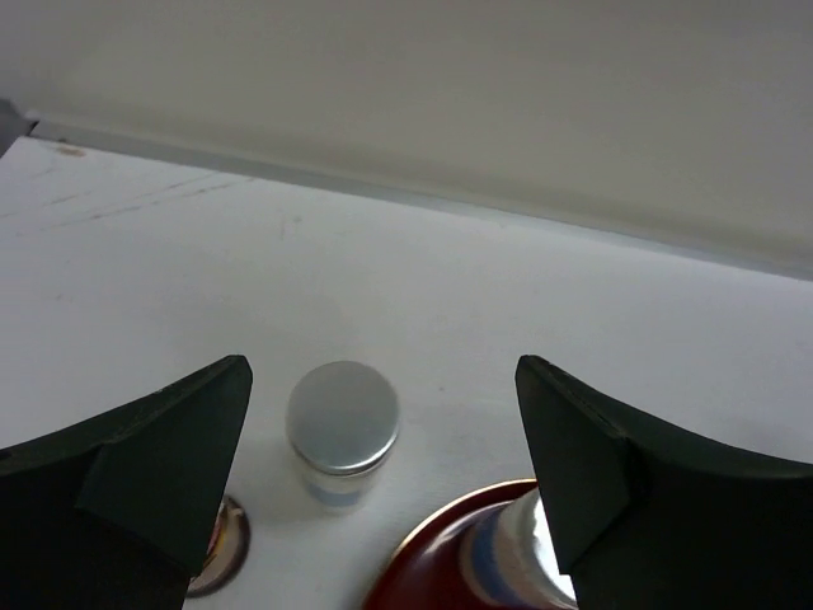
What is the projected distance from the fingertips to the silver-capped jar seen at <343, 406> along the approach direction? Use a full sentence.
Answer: The axial distance from the jaws to the silver-capped jar seen at <343, 406> is 1.6 in.
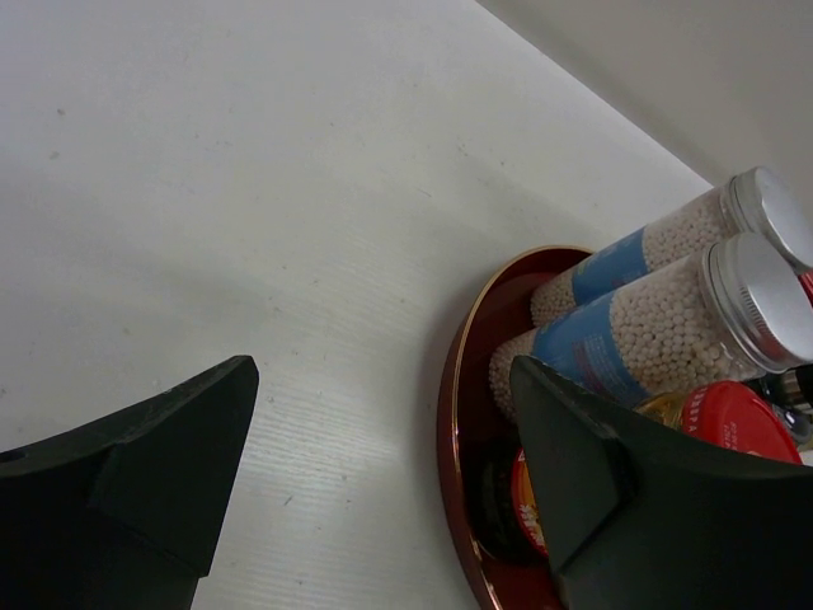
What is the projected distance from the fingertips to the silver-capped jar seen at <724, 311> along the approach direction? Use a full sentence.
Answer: The axial distance from the jaws to the silver-capped jar seen at <724, 311> is 1.5 in.
